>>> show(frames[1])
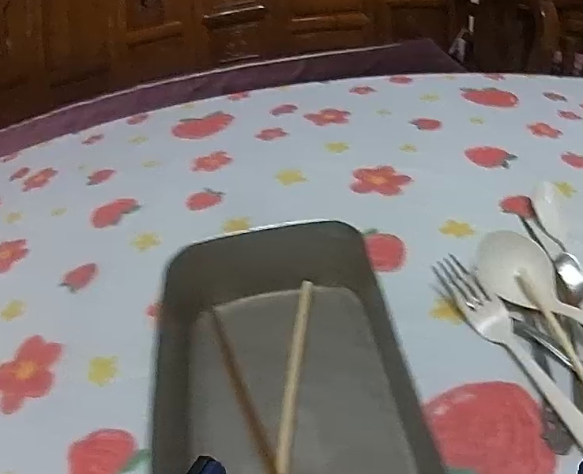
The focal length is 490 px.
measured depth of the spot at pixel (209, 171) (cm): 50.7
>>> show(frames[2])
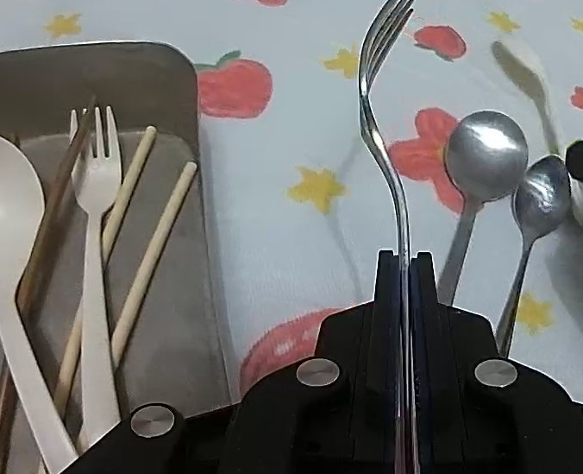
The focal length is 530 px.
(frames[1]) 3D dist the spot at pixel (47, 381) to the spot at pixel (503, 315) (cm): 31.5
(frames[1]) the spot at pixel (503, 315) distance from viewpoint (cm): 28.3
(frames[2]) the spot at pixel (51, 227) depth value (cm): 20.6
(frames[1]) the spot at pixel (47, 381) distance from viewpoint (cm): 30.4
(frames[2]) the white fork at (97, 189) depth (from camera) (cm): 22.8
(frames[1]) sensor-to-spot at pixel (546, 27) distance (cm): 71.8
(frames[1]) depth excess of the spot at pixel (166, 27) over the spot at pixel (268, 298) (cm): 89.9
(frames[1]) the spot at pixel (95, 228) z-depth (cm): 45.5
